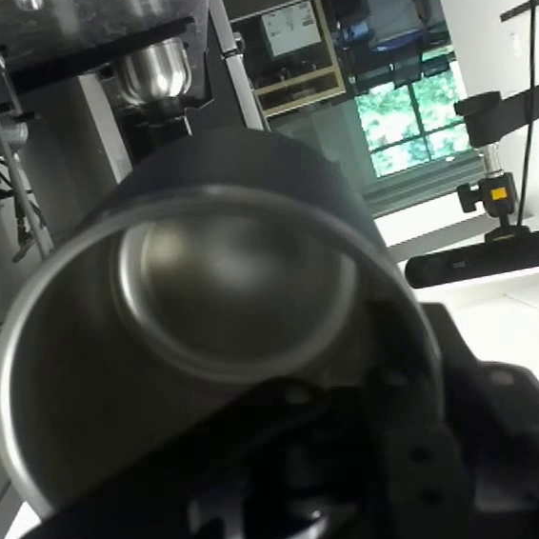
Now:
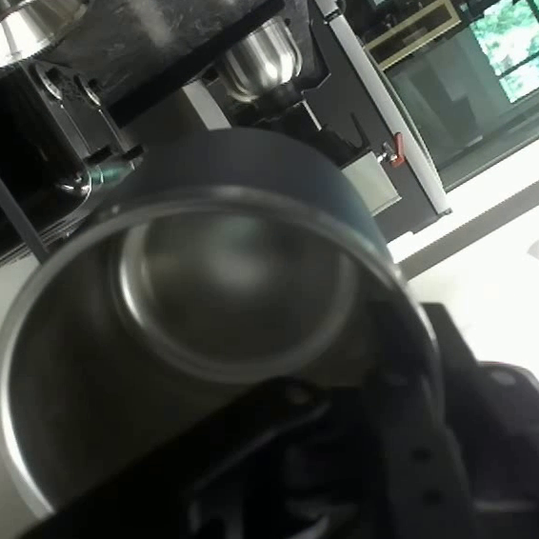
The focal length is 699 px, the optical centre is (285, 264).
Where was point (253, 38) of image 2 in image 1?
[152, 51]
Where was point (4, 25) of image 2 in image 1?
out of view
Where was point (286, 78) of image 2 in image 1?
[174, 93]
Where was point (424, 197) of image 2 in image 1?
hidden
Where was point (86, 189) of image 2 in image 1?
out of view
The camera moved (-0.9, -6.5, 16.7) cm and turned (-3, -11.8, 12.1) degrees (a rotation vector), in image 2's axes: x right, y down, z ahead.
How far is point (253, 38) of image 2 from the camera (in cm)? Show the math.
Match in image 1: (152, 51)
Lens distortion: small
With the camera's turn undone = (152, 51) rotated by (3, 11.8, -12.1) degrees = (251, 34)
Disparity in y = 34 - 38 = -4 px, too small to triangulate
Estimated depth ≈ 136.1 cm
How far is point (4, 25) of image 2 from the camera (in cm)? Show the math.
Match in image 1: out of view, so can't triangulate
Estimated depth ≈ 52.0 cm
